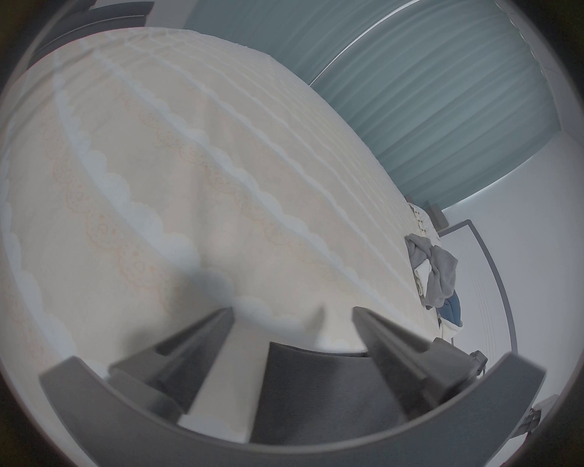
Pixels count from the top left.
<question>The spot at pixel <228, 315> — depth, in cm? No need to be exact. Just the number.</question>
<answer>7</answer>
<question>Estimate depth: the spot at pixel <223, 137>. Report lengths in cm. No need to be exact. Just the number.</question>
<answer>12</answer>
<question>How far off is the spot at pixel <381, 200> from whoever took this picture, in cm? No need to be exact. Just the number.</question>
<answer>40</answer>
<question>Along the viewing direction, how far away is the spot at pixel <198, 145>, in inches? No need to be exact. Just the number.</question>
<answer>4</answer>
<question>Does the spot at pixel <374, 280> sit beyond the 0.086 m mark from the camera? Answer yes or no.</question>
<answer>Yes</answer>
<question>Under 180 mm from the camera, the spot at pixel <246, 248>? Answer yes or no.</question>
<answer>Yes</answer>
